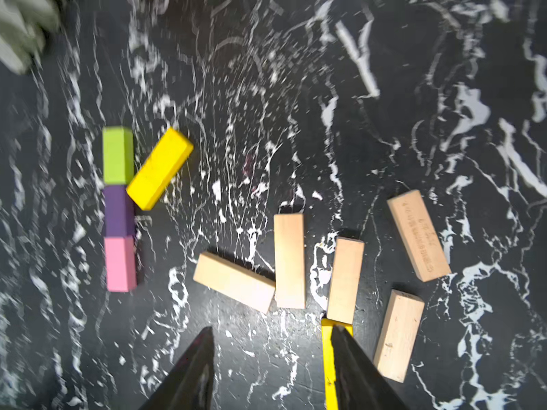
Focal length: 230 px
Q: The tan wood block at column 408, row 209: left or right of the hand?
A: Pretty sure it's right.
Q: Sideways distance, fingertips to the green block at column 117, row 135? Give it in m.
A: From here, 0.188 m left.
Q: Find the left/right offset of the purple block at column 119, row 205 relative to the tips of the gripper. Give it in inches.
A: Around 7.4 in left.
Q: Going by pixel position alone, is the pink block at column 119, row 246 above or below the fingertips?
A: The pink block at column 119, row 246 appears above the fingertips in the photo.
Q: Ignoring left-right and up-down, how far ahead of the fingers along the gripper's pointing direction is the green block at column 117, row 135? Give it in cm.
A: 21.3 cm more.
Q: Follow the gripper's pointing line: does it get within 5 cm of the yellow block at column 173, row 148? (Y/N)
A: N
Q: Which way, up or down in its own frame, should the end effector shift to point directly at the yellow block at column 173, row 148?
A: You'd move up.
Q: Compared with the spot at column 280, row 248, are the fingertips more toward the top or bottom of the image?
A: The fingertips are nearer the bottom of the image than the spot at column 280, row 248.
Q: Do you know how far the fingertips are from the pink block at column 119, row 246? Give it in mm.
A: 258 mm.
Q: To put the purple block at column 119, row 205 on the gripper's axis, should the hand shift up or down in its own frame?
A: Move the gripper down.
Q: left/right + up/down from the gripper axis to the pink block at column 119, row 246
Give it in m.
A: The gripper should go 0.188 m left and 0.073 m down.
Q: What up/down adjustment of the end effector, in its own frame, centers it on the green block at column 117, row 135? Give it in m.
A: Shift 0.038 m up.
